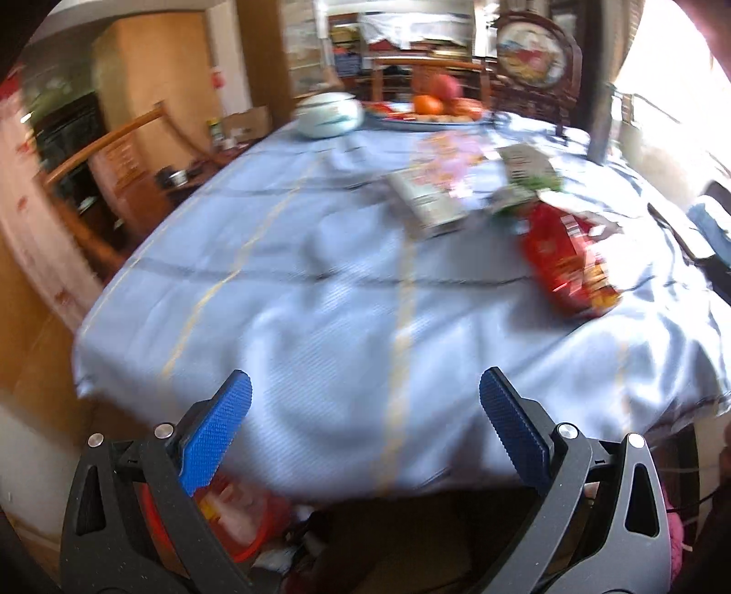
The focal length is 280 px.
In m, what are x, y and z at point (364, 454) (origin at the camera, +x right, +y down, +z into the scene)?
(-0.001, 0.078, 0.120)

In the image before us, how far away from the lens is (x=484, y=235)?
0.802 ft

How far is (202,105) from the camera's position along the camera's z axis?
1666 mm

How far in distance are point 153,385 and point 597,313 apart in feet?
1.04

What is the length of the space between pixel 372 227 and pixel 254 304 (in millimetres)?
130

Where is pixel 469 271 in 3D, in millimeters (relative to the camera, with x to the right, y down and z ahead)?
(81, -17, 212)

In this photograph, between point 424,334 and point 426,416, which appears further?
point 424,334

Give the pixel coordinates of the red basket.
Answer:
[247, 539]

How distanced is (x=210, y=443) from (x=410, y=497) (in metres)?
0.10

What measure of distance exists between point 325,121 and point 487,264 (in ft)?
1.45

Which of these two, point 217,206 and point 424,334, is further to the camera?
point 217,206

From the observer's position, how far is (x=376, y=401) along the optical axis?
13.6 centimetres

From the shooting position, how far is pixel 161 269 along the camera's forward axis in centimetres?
24.0

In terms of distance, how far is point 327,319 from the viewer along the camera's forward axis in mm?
180

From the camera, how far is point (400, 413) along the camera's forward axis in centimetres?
13.1

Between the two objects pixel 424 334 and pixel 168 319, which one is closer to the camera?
pixel 424 334

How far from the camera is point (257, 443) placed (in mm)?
124

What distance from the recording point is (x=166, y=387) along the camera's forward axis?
0.14 metres

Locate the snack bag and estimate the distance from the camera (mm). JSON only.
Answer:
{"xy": [567, 256], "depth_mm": 170}
